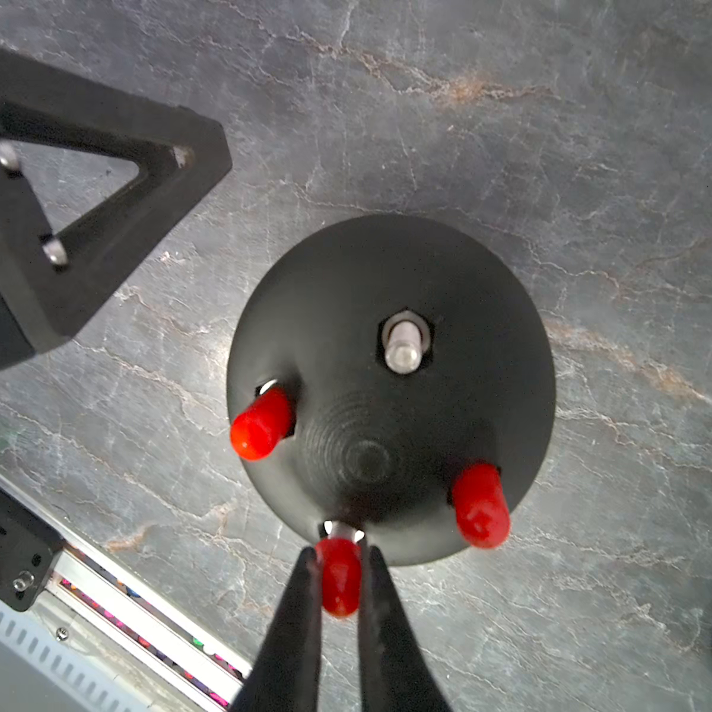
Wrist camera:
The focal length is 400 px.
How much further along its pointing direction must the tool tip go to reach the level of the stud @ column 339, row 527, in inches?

0.4 inches

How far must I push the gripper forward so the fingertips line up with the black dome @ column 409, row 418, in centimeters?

2.0 centimeters

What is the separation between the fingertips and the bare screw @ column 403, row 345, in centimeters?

5.3 centimeters

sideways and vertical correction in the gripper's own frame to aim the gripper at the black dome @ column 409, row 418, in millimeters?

18 millimeters to the right, 28 millimeters up

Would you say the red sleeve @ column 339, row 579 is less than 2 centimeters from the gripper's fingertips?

Yes

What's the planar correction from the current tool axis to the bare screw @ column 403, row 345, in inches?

0.6 inches to the right, 1.8 inches up

